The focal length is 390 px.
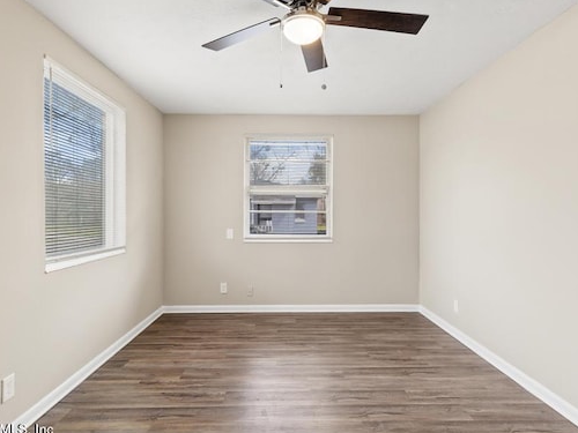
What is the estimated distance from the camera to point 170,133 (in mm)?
4634

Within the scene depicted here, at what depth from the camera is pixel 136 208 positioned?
3885 millimetres

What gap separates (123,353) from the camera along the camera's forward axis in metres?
3.37

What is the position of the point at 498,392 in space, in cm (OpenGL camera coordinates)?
(141, -118, -263)

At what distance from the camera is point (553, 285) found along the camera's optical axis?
2424 mm

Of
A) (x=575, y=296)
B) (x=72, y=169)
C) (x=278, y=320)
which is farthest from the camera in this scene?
(x=278, y=320)

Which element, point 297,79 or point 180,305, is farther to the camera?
point 180,305

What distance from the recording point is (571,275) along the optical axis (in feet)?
7.46

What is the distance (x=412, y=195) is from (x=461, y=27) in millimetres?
2461

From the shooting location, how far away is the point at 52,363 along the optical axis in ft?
8.19

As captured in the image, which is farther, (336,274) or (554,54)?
(336,274)

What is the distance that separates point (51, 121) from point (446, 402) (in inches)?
123

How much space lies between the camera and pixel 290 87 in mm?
3615

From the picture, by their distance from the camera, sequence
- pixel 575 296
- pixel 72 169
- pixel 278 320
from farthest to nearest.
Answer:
pixel 278 320 → pixel 72 169 → pixel 575 296

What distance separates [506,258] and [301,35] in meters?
2.24

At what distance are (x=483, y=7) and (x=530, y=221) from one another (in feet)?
4.66

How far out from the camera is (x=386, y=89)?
3.70 m

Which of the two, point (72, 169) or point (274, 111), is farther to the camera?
point (274, 111)

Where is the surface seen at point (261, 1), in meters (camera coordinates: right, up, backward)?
(-0.15, 1.22, -2.17)

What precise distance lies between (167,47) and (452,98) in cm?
269

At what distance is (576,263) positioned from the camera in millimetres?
2241

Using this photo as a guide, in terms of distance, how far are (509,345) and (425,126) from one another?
2557mm

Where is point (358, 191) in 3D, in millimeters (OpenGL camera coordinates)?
(847, 311, -4678)
